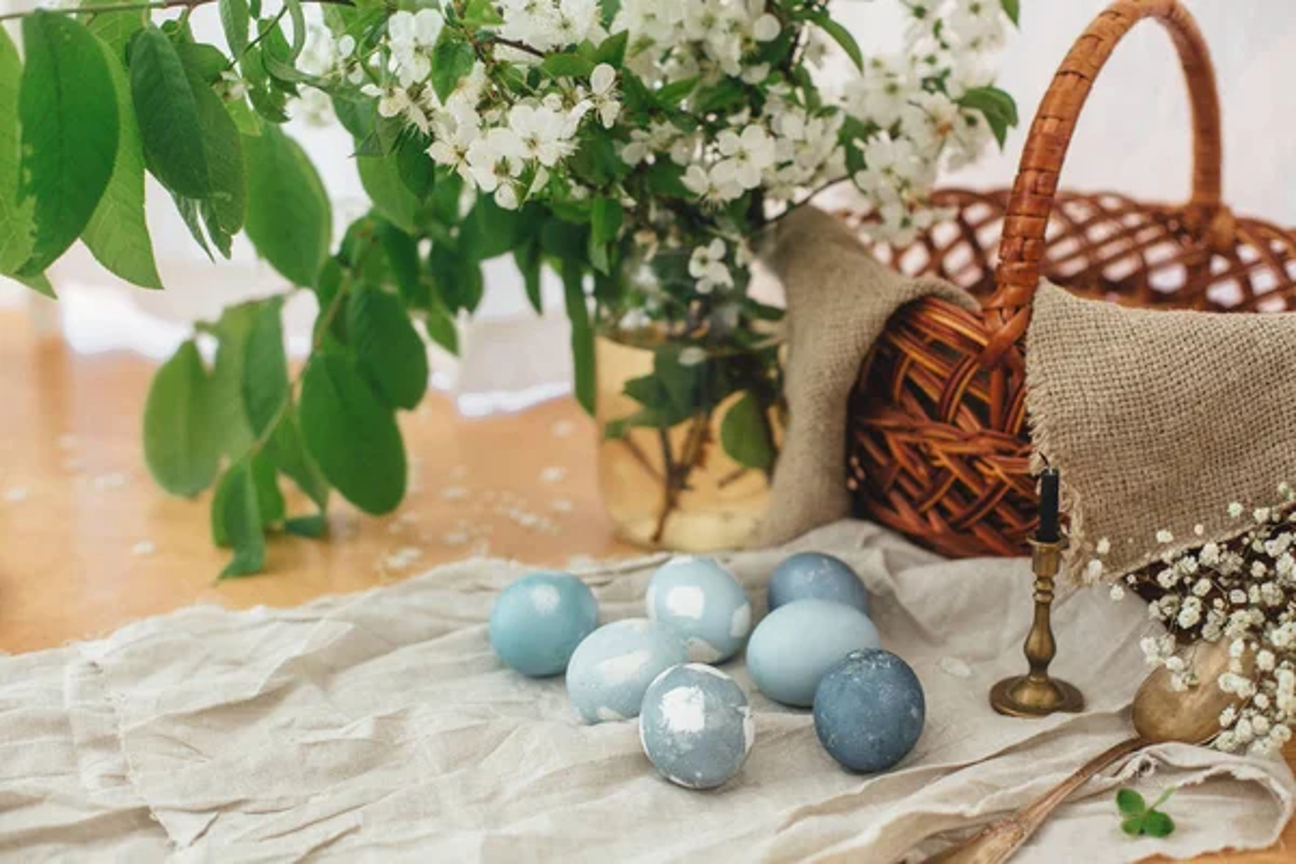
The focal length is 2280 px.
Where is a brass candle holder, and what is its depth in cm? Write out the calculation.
Location: (1040, 636)
Opposite edges: (1033, 716), (1053, 469)
Span in pixels = sqrt((1053 - 1033)^2 + (716 - 469)^2) = 248 px
True span: about 10.2 cm
Distance = focal length * true span / span in pixels = 2280 * 10.2 / 248 = 93.8 cm
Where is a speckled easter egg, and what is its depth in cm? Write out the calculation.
Location: (804, 646)
Opposite edges: (752, 679), (862, 614)
Span in pixels = sqrt((862 - 752)^2 + (679 - 614)^2) = 128 px
True span: about 5.3 cm
Distance = focal length * true span / span in pixels = 2280 * 5.3 / 128 = 94.4 cm
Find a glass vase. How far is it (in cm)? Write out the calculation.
Location: (687, 433)
Opposite edges: (685, 335), (692, 551)
Span in pixels = sqrt((692 - 685)^2 + (551 - 335)^2) = 216 px
True span: about 10.5 cm
Distance = focal length * true span / span in pixels = 2280 * 10.5 / 216 = 110.8 cm
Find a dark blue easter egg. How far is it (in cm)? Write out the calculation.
Location: (696, 726)
Opposite edges: (679, 666), (713, 787)
Span in pixels = sqrt((713 - 679)^2 + (787 - 666)^2) = 126 px
True span: about 4.9 cm
Distance = focal length * true span / span in pixels = 2280 * 4.9 / 126 = 88.7 cm
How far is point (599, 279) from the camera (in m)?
1.10
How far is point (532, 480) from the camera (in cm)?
127.9
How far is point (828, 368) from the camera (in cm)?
104.2
